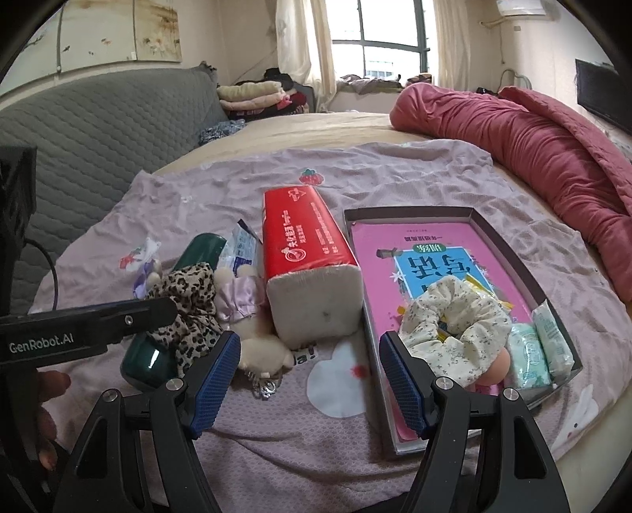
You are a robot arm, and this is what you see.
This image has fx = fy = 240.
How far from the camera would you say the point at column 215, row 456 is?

Roughly 14.4 centimeters from the viewpoint.

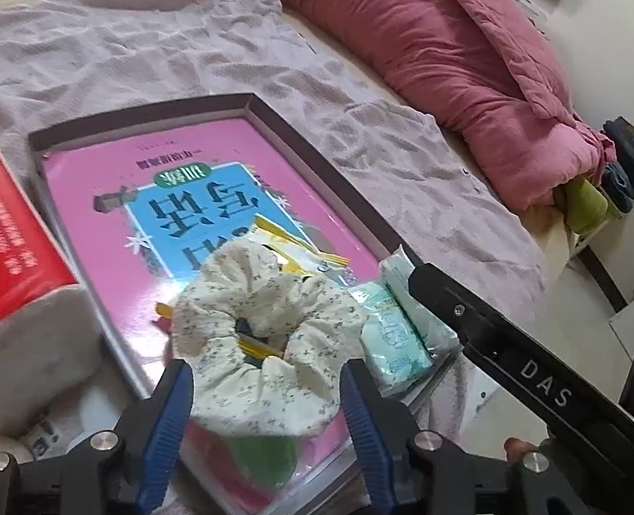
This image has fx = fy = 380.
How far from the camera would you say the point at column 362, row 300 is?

Roughly 24.5 centimeters from the viewpoint.

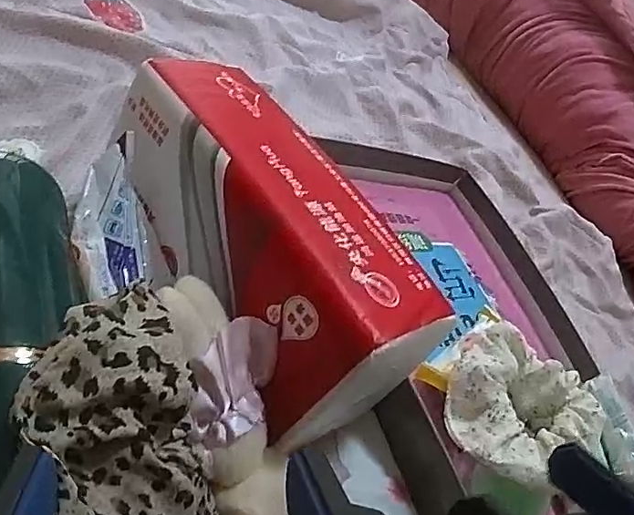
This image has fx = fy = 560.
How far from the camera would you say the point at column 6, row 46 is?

Roughly 33.0 centimeters from the viewpoint.

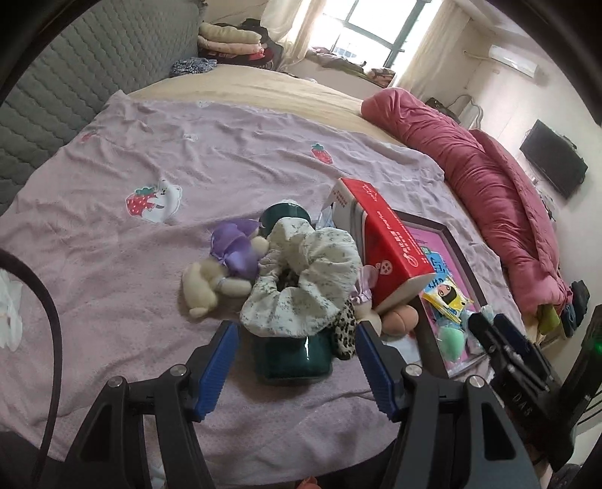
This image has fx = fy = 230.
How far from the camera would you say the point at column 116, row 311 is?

Roughly 17.4 centimeters from the viewpoint.

